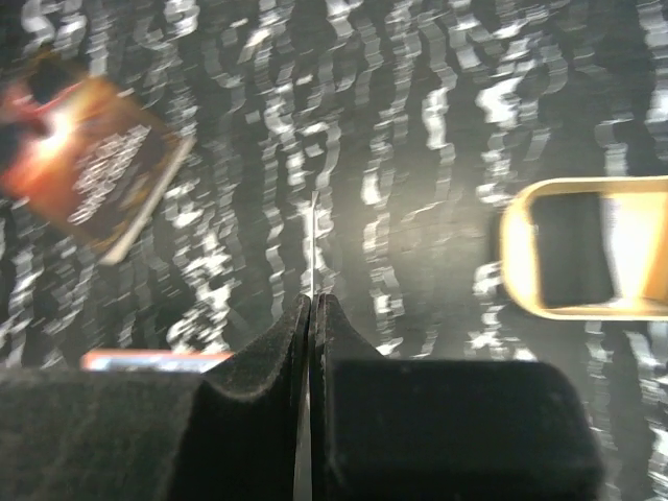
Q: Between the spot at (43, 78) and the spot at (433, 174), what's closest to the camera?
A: The spot at (433, 174).
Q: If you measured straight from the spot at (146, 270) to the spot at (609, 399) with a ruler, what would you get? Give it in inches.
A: 16.7 inches.
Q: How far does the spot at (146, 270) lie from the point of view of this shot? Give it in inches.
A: 15.9 inches.
